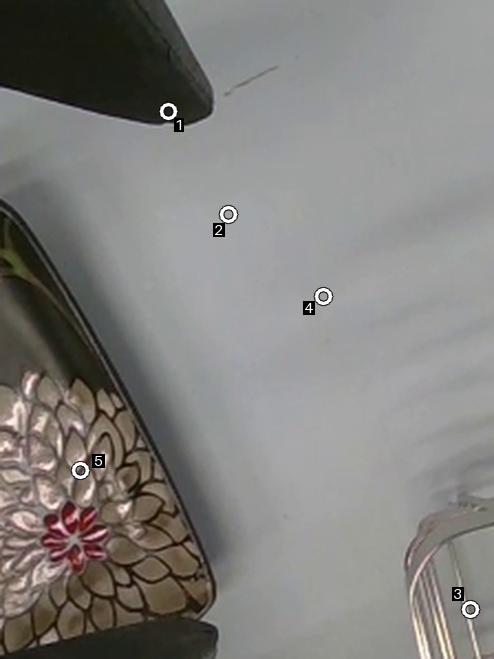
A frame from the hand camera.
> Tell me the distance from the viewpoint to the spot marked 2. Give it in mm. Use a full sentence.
The spot marked 2 lies at roughly 365 mm from the camera.
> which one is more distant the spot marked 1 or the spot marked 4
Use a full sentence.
Between the spot marked 1 and the spot marked 4, the greater distance from the camera belongs to the spot marked 4.
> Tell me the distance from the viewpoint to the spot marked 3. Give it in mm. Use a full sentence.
Looking through the camera, the spot marked 3 is about 361 mm away.
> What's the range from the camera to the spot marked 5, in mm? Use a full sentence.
The picture puts the spot marked 5 at a depth of 362 mm.
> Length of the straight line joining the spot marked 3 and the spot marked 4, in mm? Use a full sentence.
The actual distance between the spot marked 3 and the spot marked 4 is close to 149 mm.
